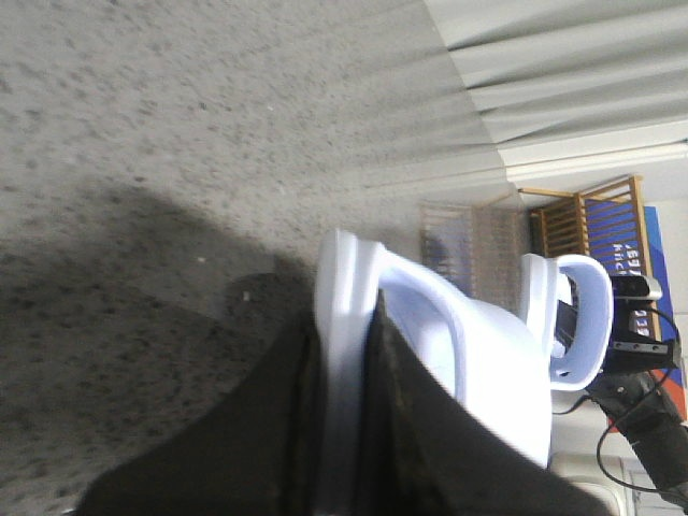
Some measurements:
Estimate, in the real 3D scene, the distance from point x=643, y=63 to point x=353, y=110. 0.586 meters
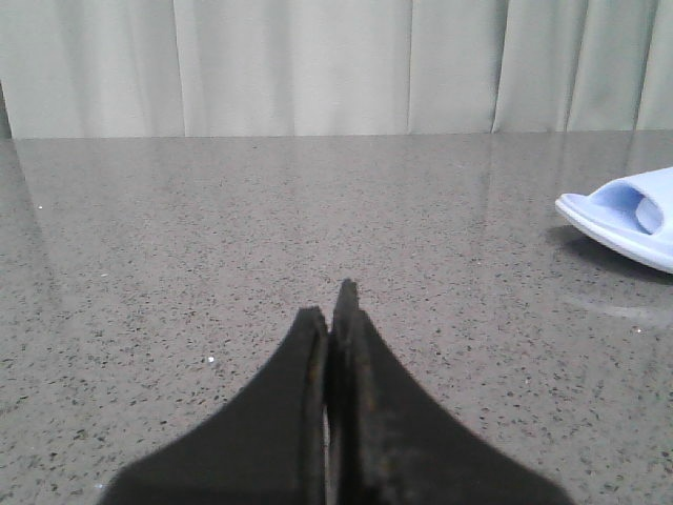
Estimate, in the real 3D scene, the distance from point x=262, y=386 to point x=545, y=21. 0.704 meters
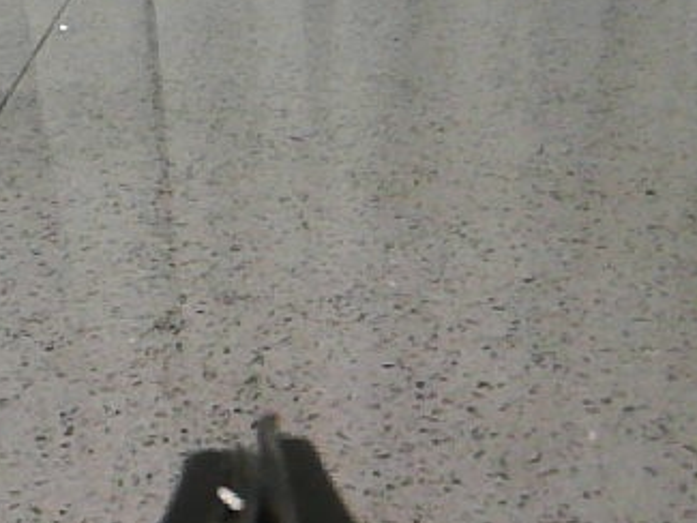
Estimate, in the real 3D scene, the distance from point x=607, y=219 to point x=264, y=496. 0.258 meters
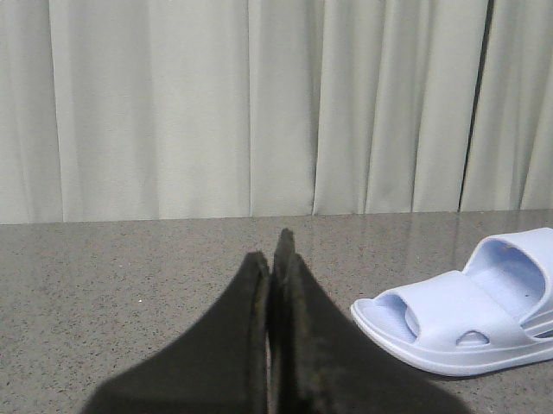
Estimate, in the real 3D scene, the distance from point x=186, y=182 to point x=333, y=223. 0.270 meters
